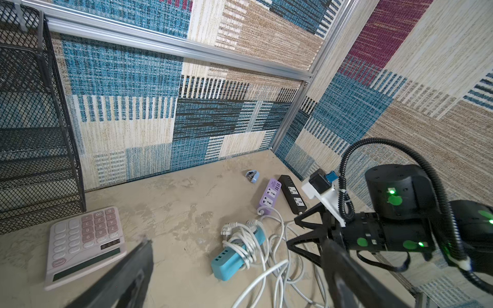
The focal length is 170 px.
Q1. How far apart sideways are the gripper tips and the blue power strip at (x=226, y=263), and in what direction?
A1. left 0.026 m

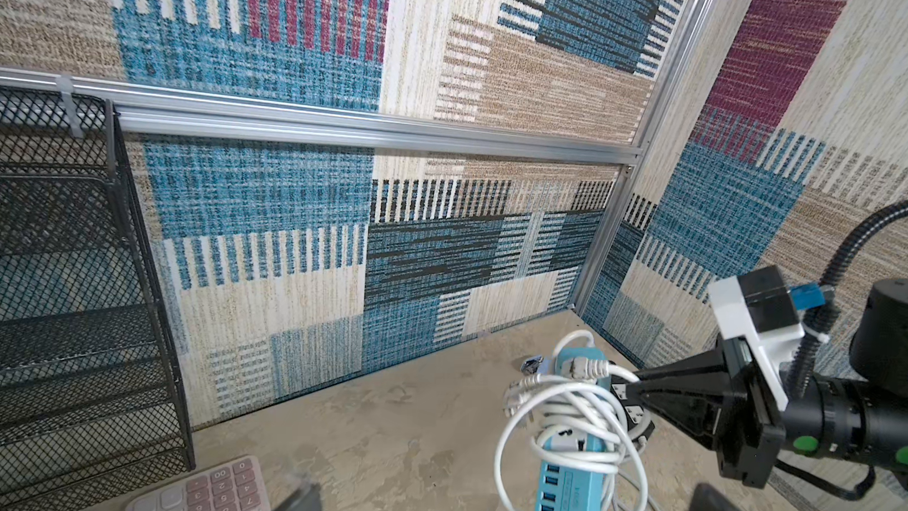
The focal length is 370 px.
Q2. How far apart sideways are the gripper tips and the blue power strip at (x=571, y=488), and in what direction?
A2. right 0.053 m

